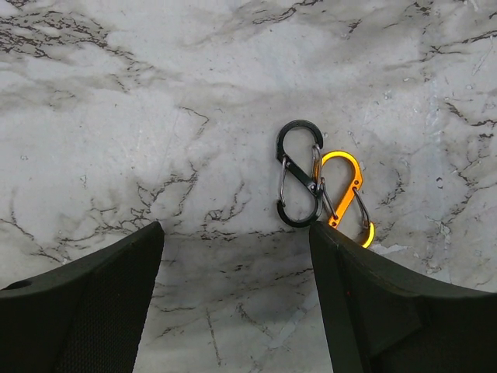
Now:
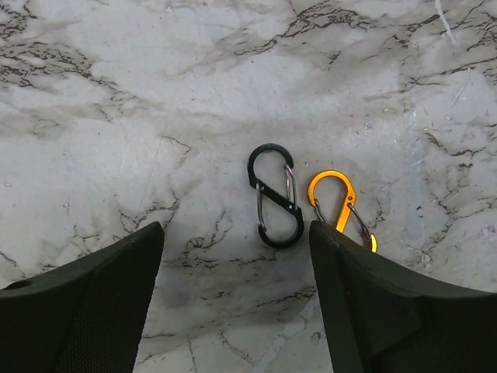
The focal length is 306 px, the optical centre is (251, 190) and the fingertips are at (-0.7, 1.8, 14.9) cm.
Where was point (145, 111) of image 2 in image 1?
[162, 82]
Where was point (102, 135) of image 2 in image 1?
[118, 106]
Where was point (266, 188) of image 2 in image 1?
[290, 163]
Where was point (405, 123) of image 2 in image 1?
[426, 92]
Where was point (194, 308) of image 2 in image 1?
[213, 282]
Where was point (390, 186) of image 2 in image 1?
[410, 157]
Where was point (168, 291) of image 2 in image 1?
[187, 264]
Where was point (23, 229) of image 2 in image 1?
[40, 203]
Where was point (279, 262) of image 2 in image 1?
[299, 234]
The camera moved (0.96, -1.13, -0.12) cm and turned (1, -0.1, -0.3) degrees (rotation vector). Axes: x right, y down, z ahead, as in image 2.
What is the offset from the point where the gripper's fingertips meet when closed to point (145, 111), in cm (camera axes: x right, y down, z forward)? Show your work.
In image 1: (162, 82)
Lens distortion: small
Without the rotation = (162, 82) rotated by (-1, 0.1, 0.3) degrees = (164, 88)
Disparity in y = 88 − 111 = -23 px
Pixels from centre = 88 − 190 = -102 px
Depth = (focal length × move down − pixels from centre × move ahead) ÷ disparity = (306 × (-1.13) − (-102) × (-0.12)) ÷ (-23) = (-345.78 − 12.24) ÷ (-23) = -358.02 ÷ (-23) = 15.6 cm
Right of the camera = (x − centre x) × depth ÷ focal length = (145 − 251) × 15.6 ÷ 306 = -5.4 cm
Down from the camera = (y − centre y) × depth ÷ focal length = (111 − 190) × 15.6 ÷ 306 = -4.0 cm
From the fingertips = (right, down, depth) − fingertips = (-5.4, -4.0, 15.6) − (-0.7, 1.8, 14.9) = (-4.7, -5.8, 0.7) cm
Between the fingers? no
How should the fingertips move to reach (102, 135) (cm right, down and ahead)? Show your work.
In image 1: (118, 106)
Lens distortion: small
Without the rotation = (118, 106) rotated by (-1, 0.1, 0.3) degrees = (120, 111)
Disparity in y = 111 − 135 = -24 px
Pixels from centre = 111 − 190 = -79 px
Depth = (focal length × move down − pixels from centre × move ahead) ÷ disparity = (306 × (-1.13) − (-79) × (-0.12)) ÷ (-24) = (-345.78 − 9.48) ÷ (-24) = -355.26 ÷ (-24) = 14.8 cm
Right of the camera = (x − centre x) × depth ÷ focal length = (102 − 251) × 14.8 ÷ 306 = -7.2 cm
Down from the camera = (y − centre y) × depth ÷ focal length = (135 − 190) × 14.8 ÷ 306 = -2.7 cm
From the fingertips = (right, down, depth) − fingertips = (-7.2, -2.7, 14.8) − (-0.7, 1.8, 14.9) = (-6.5, -4.5, -0.1) cm
Between the fingers? no
